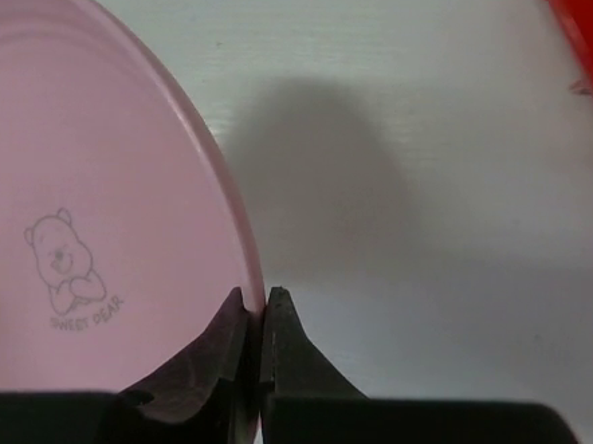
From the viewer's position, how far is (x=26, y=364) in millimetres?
208

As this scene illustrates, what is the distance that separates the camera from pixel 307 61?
0.30 m

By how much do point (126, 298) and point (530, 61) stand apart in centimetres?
22.6

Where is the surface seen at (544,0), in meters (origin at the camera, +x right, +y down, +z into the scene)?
(0.123, -0.110, 0.266)

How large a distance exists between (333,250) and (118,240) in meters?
0.16

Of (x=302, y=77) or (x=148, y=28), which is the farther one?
(x=148, y=28)

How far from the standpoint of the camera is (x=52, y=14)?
0.505ft

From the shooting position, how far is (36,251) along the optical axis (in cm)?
19.3

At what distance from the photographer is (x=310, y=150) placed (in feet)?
1.00

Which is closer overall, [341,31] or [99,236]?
[99,236]

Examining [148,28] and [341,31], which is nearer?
[341,31]

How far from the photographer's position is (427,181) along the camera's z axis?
0.948ft

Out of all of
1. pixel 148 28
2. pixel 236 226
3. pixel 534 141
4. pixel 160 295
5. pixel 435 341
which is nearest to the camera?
pixel 236 226

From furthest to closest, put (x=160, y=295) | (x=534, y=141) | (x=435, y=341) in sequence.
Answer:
(x=435, y=341), (x=534, y=141), (x=160, y=295)

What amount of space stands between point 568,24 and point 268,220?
0.18 meters

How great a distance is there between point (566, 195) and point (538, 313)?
63mm

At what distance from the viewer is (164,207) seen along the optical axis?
0.522 ft

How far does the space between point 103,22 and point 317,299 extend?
21.1cm

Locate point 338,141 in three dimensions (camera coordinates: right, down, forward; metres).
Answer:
(0.024, -0.046, 0.301)

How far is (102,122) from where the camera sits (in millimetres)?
162

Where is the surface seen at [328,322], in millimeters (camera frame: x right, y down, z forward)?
(19, 60, 312)

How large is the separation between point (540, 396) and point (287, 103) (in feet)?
0.70

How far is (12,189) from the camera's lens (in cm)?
19.0
